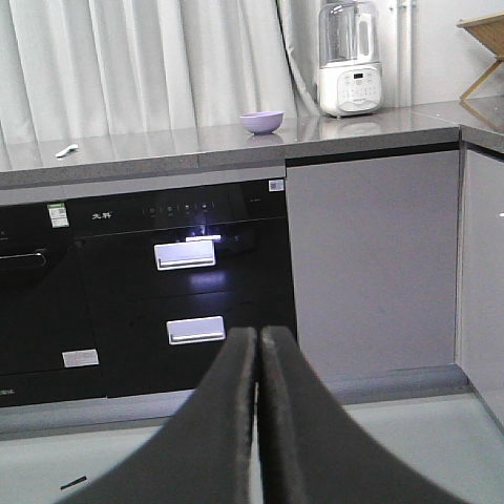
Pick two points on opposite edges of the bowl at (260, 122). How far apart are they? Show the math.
Actual size ≈ 11.7 cm
Endpoints: (242, 122), (280, 122)
Size in the image = 280 - 242 = 38 px
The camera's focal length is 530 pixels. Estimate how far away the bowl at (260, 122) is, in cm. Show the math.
Distance from the camera = focal length · actual size / size in the image = 530 · 11.7 / 38 = 163.2 cm
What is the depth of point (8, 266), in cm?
144.8
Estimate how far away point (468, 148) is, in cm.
135.6
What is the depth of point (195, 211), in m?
1.389
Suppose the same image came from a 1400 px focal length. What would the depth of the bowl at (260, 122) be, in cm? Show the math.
Distance from the camera = focal length · actual size / size in the image = 1400 · 11.7 / 38 = 431.1 cm
